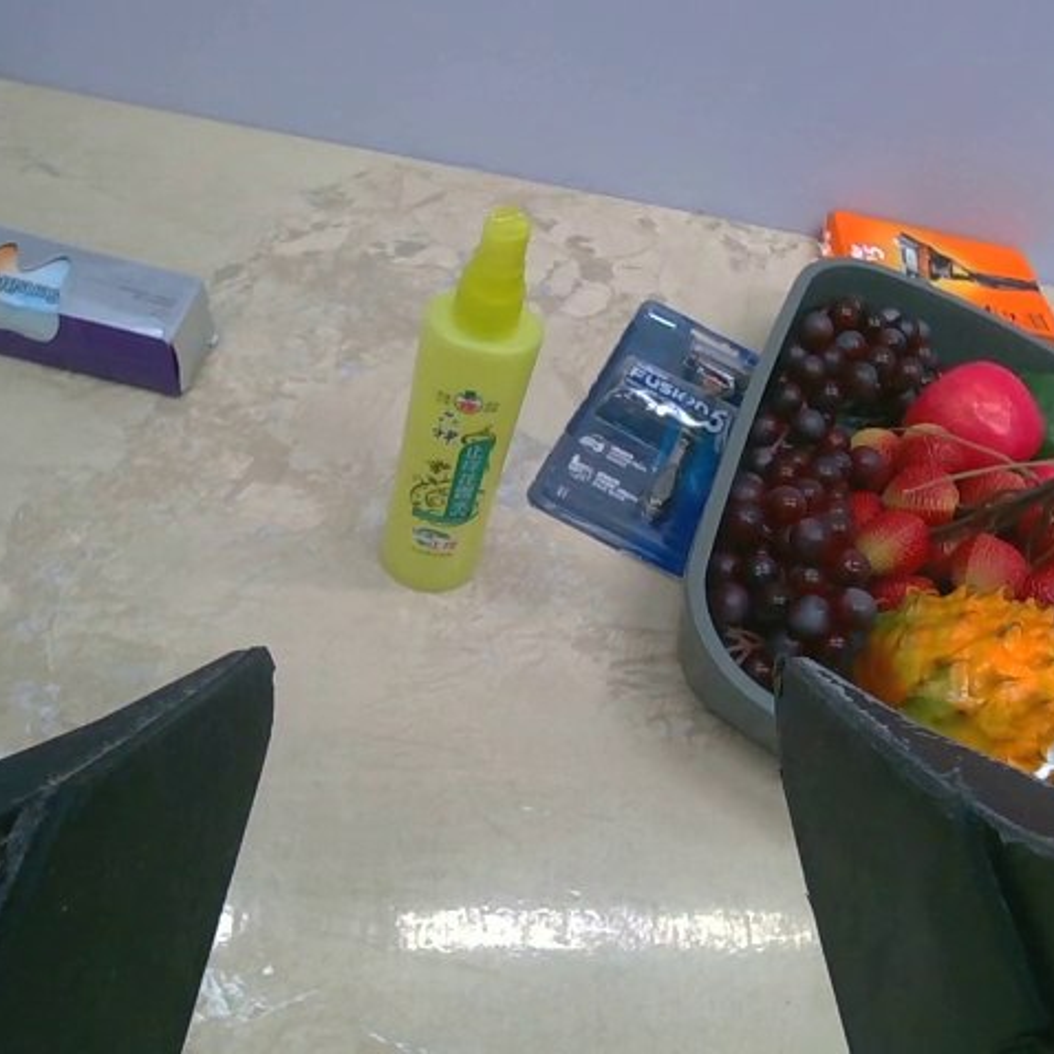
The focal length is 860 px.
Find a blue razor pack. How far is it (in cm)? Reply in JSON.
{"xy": [629, 470], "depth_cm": 50.0}
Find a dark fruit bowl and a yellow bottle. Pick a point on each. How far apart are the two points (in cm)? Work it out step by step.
Dark fruit bowl: pixel (966, 336), depth ≈ 57.4 cm
Yellow bottle: pixel (481, 336), depth ≈ 29.7 cm
Difference in the image plane ≈ 30.5 cm
Depth difference = 57.4 - 29.7 = 27.7 cm
Distance = √(difference in the image plane² + depth difference²) = √(30.5² + 27.7²) = 41.2 cm
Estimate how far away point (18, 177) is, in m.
0.505
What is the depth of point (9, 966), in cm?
7.8
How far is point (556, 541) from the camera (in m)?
0.463
